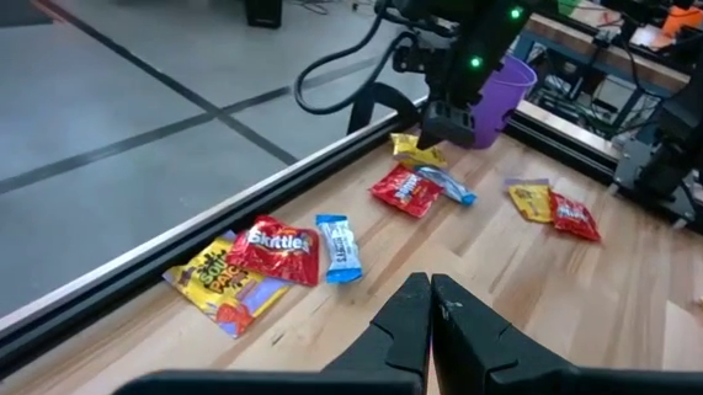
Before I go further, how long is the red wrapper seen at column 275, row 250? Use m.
Approx. 0.077 m.
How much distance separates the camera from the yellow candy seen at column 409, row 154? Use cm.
Approx. 53.2 cm.
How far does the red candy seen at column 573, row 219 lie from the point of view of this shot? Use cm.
Approx. 52.6 cm.
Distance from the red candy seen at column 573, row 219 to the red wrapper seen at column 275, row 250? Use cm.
Approx. 38.2 cm.
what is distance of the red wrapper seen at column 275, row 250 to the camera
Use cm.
Approx. 36.5 cm.
